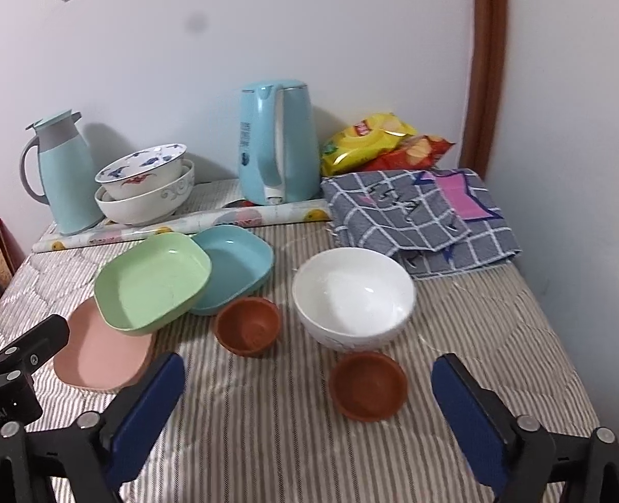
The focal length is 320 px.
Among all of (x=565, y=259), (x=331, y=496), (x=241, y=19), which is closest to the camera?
(x=331, y=496)

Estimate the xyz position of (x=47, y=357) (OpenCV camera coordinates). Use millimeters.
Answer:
(-131, 50, 110)

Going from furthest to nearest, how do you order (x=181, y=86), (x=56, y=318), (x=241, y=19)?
(x=181, y=86) → (x=241, y=19) → (x=56, y=318)

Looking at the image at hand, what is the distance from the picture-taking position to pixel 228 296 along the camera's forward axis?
1.238 ft

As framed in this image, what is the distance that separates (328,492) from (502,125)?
0.693 m

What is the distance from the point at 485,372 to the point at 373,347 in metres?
0.139

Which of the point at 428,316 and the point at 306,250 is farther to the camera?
the point at 306,250

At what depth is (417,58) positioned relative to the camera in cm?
52.7

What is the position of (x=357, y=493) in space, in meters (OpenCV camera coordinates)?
(0.041, 0.203, 0.206)

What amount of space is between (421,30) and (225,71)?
394 mm

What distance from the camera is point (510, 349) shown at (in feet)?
1.003

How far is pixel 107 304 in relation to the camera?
316 mm

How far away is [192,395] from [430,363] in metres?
0.250

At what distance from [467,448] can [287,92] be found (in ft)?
1.540

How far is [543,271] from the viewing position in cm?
46.8

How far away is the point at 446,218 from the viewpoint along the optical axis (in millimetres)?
434

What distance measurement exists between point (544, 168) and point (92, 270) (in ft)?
2.629

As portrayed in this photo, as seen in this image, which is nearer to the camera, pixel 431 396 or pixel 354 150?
pixel 431 396

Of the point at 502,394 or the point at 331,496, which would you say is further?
the point at 502,394

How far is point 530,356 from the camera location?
29.4cm

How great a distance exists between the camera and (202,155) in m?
0.612

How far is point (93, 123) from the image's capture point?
0.518 meters

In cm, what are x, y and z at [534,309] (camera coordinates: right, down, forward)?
(30.9, 7.5, 34.8)
